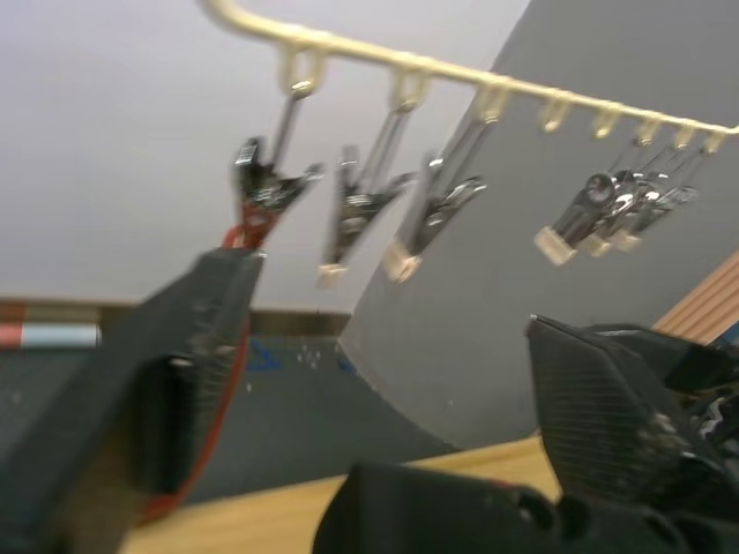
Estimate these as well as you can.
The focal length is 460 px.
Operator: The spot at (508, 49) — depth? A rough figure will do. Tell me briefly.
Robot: I'd say 88 cm.
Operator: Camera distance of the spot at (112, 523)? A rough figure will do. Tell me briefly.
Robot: The camera is 6 cm from the spot at (112, 523).
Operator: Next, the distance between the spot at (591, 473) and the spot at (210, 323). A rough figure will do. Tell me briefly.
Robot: Somewhere around 7 cm.
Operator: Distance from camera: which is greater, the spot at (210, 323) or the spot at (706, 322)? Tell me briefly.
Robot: The spot at (706, 322) is more distant.
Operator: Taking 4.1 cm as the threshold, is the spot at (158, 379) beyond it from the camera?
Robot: yes
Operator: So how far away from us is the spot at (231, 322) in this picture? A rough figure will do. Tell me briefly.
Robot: The depth is 8 cm.
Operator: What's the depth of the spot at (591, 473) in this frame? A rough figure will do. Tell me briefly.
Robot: Looks like 8 cm.
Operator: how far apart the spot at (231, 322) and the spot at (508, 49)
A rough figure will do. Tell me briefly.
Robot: Roughly 97 cm in a straight line.
